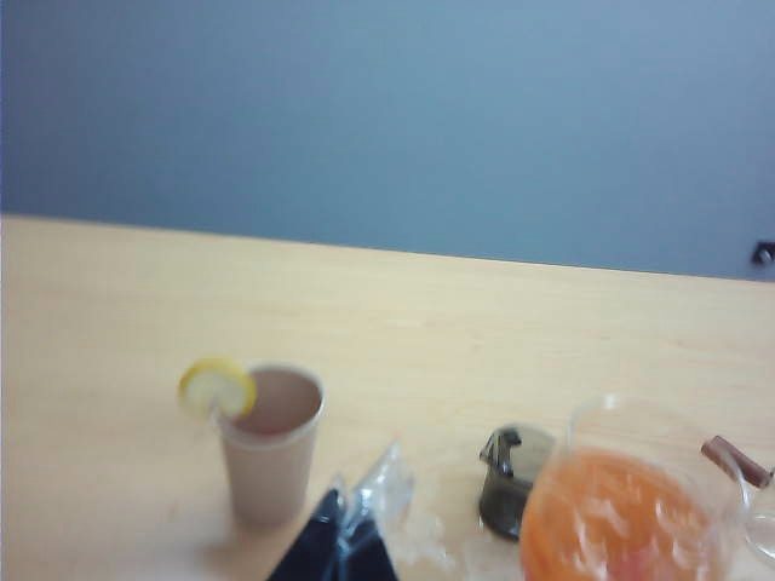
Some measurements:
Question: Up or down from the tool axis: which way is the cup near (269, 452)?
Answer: Down.

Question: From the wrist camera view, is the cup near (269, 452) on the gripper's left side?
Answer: Yes

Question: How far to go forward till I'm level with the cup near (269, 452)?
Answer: About 7.1 inches.

